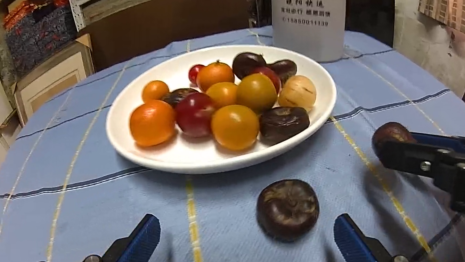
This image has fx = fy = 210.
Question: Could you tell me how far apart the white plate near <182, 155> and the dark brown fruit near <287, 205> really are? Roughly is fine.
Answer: roughly 11 centimetres

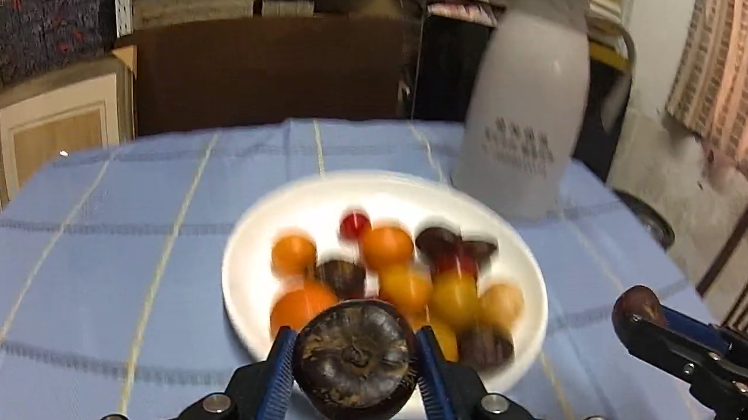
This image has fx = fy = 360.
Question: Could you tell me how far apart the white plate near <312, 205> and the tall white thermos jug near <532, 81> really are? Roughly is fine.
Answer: roughly 26 centimetres

